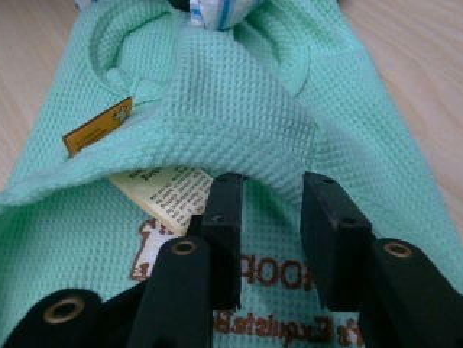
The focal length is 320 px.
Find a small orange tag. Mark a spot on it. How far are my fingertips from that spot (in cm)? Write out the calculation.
Where the fingertips would meet: pixel (266, 192), depth ≈ 11.2 cm
Small orange tag: pixel (99, 129), depth ≈ 11.5 cm
Forward = object depth − fingertip depth = 11.5 − 11.2 = 0.3 cm
Right of the fingertips ≈ -6.1 cm
Down from the fingertips ≈ -2.3 cm
Total distance = √(forward² + right² + down²) = √(0.3² + (-6.1)² + (-2.3)²) = 6.5 cm
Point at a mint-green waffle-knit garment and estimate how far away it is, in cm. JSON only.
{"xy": [239, 118], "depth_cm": 10.4}
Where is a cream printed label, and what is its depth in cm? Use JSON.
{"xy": [168, 193], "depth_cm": 10.3}
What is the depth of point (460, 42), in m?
0.149
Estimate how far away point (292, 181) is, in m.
0.098
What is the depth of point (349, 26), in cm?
14.8
